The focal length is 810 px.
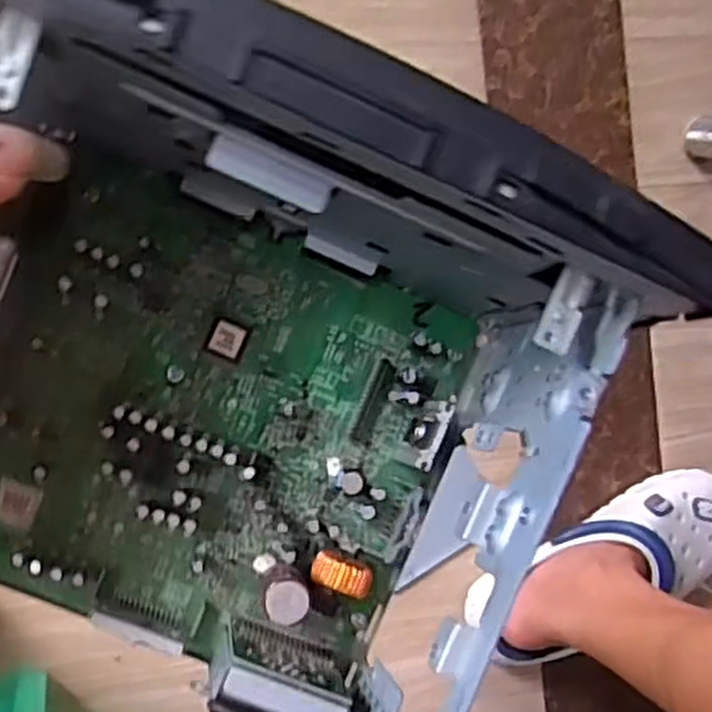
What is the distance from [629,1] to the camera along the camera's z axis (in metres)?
0.84

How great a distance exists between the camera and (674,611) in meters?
0.57

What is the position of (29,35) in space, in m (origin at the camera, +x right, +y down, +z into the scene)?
(-0.076, -0.073, 0.194)

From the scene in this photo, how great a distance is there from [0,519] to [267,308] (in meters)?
0.12

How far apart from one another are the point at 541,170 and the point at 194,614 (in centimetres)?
18.2

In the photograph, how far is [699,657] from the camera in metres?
0.49

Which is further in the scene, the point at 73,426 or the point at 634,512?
the point at 634,512

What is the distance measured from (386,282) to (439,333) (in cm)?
2.6

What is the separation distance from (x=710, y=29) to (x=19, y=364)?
77.0 cm

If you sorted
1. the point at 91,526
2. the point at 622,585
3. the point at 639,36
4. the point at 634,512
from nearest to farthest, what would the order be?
the point at 91,526
the point at 622,585
the point at 634,512
the point at 639,36

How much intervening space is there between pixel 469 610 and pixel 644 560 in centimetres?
15.9

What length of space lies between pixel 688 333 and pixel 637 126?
8.27 inches

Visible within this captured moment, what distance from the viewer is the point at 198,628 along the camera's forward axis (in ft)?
0.90

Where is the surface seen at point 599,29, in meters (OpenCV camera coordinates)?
(0.217, -0.289, 0.824)

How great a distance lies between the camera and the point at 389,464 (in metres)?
0.29

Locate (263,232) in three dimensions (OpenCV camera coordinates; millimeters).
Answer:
(-33, -41, 289)

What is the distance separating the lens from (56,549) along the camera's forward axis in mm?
268

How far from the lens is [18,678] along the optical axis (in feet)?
2.09

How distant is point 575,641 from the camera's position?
643 mm

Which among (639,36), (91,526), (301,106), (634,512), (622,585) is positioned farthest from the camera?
(639,36)

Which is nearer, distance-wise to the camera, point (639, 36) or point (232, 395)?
point (232, 395)

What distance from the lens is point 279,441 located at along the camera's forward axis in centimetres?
28.6

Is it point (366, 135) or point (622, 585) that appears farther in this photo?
point (622, 585)
